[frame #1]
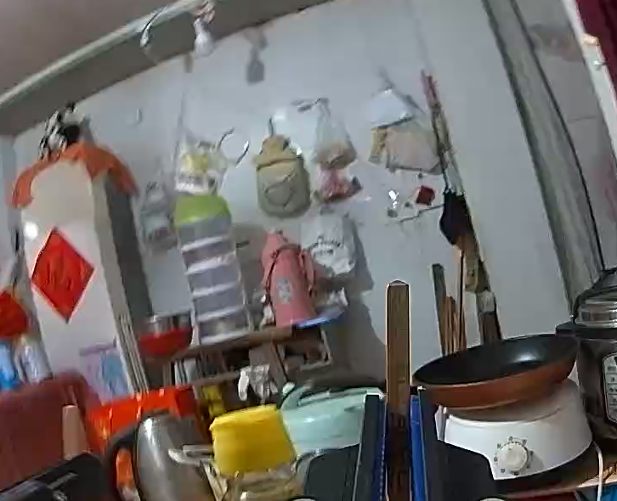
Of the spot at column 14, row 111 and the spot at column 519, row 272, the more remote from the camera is the spot at column 14, row 111.
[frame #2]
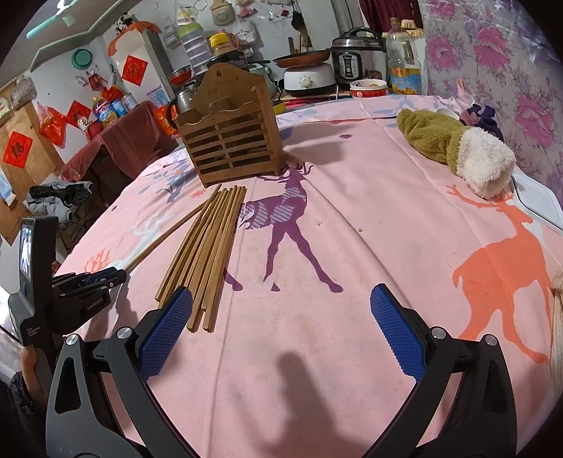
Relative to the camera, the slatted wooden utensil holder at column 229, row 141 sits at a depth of 1.0 ft.
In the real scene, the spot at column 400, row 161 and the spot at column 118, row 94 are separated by 10.4 ft, point to point.
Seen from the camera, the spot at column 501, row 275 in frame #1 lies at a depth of 6.6 ft.
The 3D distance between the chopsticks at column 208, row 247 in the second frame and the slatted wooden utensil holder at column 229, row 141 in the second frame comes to 0.5 ft.
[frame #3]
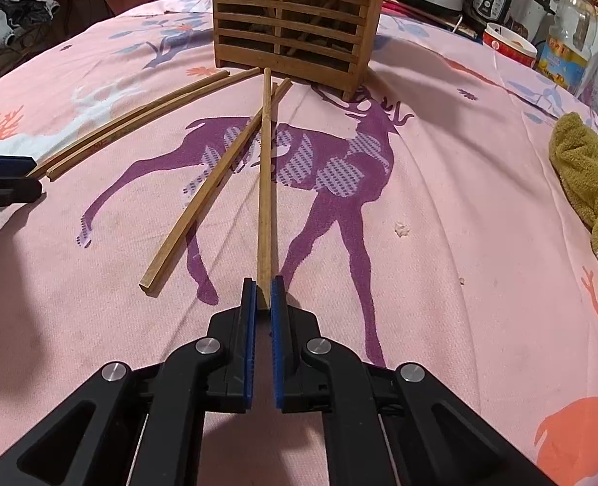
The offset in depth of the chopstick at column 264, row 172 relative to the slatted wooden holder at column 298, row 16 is -0.1 ft.
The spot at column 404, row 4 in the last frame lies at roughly 1.9 ft from the camera.
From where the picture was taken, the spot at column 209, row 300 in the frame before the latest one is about 0.6 ft away.
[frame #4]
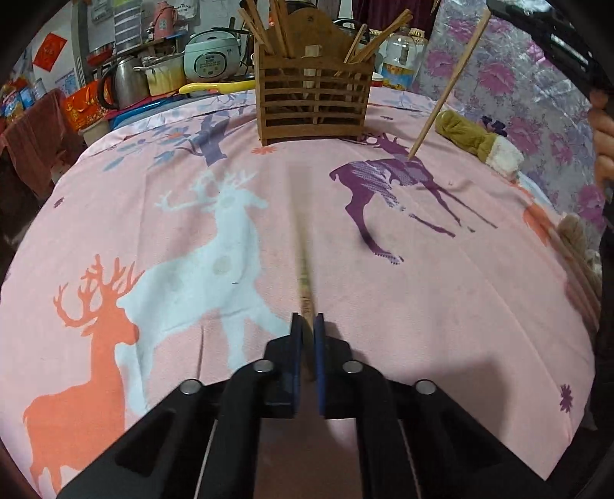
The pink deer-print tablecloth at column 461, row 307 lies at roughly 0.5 ft from the camera.
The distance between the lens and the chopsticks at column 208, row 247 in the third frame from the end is 0.8 ft.
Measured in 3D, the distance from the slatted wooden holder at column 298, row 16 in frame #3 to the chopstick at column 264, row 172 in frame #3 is 0.5 ft.
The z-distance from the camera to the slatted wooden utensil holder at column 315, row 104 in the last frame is 0.8 ft.
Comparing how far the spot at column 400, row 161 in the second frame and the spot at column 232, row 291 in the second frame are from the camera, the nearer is the spot at column 232, row 291 in the second frame.
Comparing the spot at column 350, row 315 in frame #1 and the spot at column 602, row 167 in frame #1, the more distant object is the spot at column 350, row 315 in frame #1.
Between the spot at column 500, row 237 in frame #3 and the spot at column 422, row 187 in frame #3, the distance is 0.2 ft.
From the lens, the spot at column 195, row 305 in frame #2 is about 0.6 ft away.
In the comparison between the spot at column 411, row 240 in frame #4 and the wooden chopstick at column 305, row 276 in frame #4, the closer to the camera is the wooden chopstick at column 305, row 276 in frame #4.
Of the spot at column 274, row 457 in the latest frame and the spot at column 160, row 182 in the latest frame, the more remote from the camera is the spot at column 160, row 182 in the latest frame.
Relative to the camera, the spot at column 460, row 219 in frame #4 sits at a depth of 0.7 ft.
